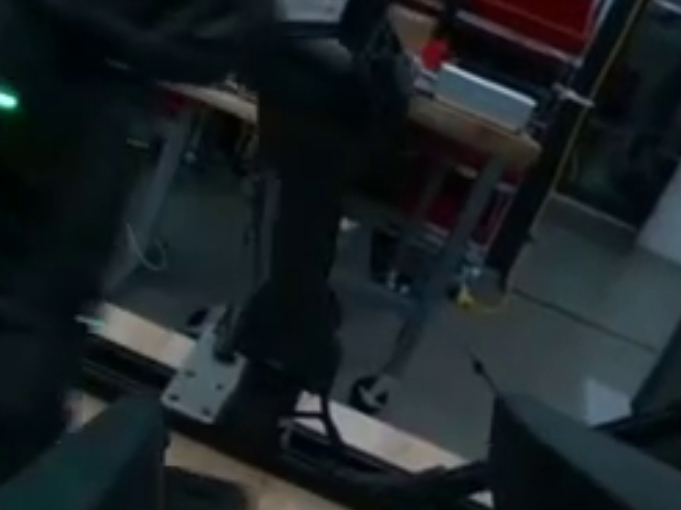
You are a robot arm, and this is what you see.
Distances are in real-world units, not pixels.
Prompt: What is the Euclidean distance between the spot at (293, 497) and the spot at (376, 334)? Reply in plain English.
Response: I get 3.000 m.

Prompt: What is the Euclidean distance between the spot at (271, 508) and the spot at (472, 447)? Reply in plain English.
Response: I get 2.407 m.

Prompt: What is the Euclidean distance between the spot at (296, 100) and the spot at (467, 122)? Reply in plain English.
Response: I get 2.169 m.

Prompt: From the viewpoint of this shot, is the spot at (472, 447) under 4 m away?
Response: yep

Prompt: depth of the spot at (296, 100)
Reply in plain English.
Response: It's roughly 0.526 m from the lens.

Prompt: Does the spot at (467, 122) appear closer to the camera than the spot at (271, 508) in this picture?
Response: nope

